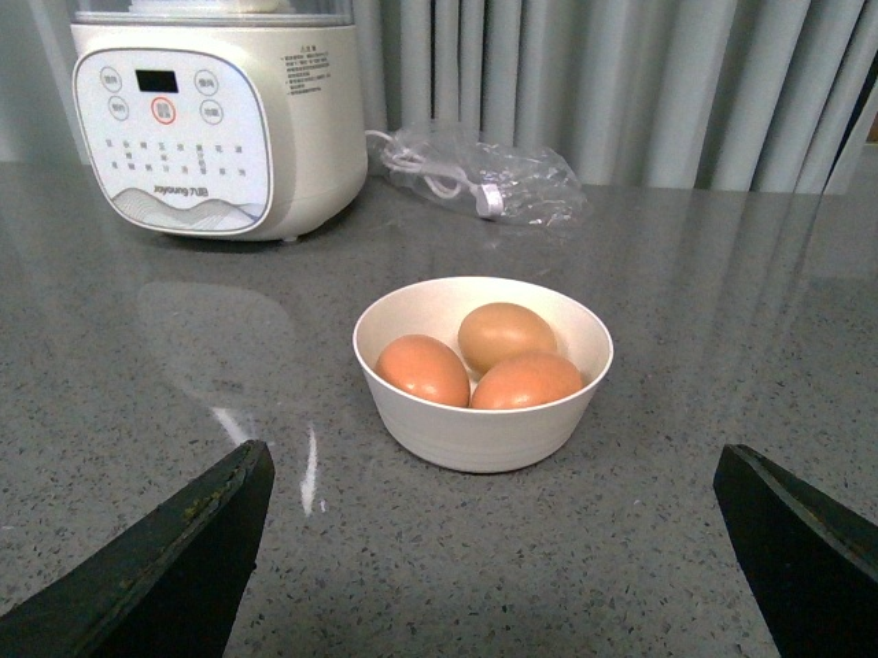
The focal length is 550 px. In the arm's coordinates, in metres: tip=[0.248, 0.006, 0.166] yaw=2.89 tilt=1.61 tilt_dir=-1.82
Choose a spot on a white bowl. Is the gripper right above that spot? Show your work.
White bowl: at (480, 427)
Spot straight below the gripper: below the image
Offset right in the image ≈ 0.006 m
Offset up in the image ≈ 0.090 m
Image right, in the arm's axes = (cos(yaw), sin(yaw)) = (cos(2.89), sin(2.89)) = (-0.969, 0.249)
Image up, in the arm's axes = (-sin(yaw), cos(yaw)) = (-0.249, -0.969)
Move = offset right × image right + offset up × image up = 0.006 × (-0.969, 0.249) + 0.090 × (-0.249, -0.969) = (-0.028, -0.086) m
New position = tip + move = (0.248, 0.006) + (-0.028, -0.086) = (0.220, -0.080) m
Distance to move = √((-0.028)² + (-0.086)²) = 0.090 m
Lined up (within 0.02 m)? 0.090 ≥ 0.02, so no
